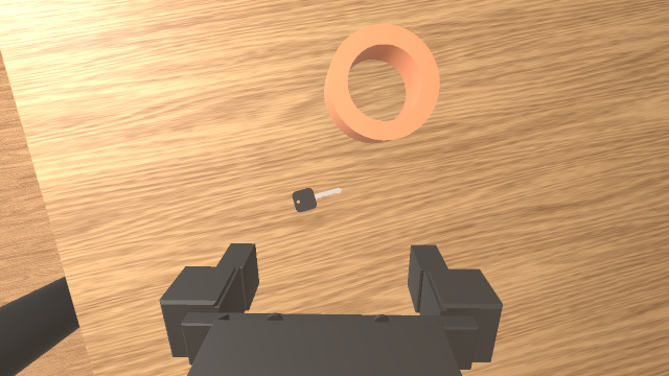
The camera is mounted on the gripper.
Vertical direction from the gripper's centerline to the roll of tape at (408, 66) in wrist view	Up
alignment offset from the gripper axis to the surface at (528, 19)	Right: 0.224 m, up: 0.138 m
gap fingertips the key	0.225 m
